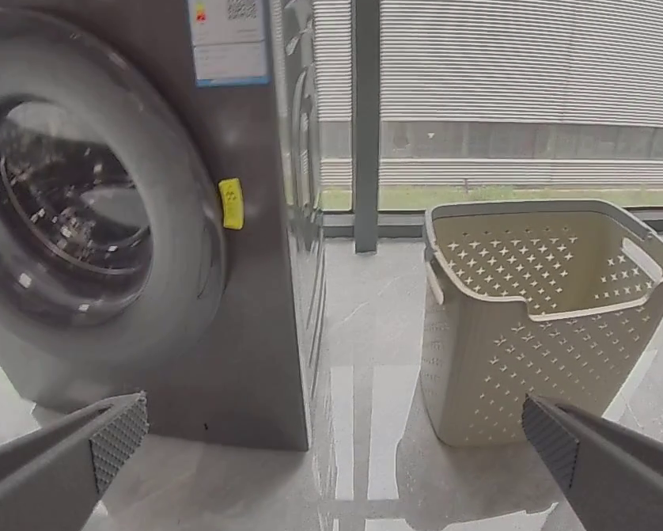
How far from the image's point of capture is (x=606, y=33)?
890 millimetres

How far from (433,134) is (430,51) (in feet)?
0.772

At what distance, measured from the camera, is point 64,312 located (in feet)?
1.758

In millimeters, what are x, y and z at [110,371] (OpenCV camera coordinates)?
(-342, 175, 598)

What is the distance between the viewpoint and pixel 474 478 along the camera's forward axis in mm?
636

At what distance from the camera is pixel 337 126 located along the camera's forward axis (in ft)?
3.558

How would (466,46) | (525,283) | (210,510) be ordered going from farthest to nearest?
(466,46)
(525,283)
(210,510)

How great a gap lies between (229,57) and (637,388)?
946 millimetres

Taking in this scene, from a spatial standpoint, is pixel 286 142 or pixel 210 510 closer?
pixel 286 142

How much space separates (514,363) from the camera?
54.8cm

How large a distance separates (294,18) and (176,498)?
28.01 inches

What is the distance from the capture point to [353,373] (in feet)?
2.761

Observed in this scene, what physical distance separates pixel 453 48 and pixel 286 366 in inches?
34.84

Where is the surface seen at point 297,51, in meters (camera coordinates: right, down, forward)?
(-0.036, -0.224, 0.394)

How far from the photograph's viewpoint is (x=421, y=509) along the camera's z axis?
0.602m

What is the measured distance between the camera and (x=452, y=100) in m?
1.035

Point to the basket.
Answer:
(539,316)

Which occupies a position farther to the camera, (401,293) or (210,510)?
(401,293)
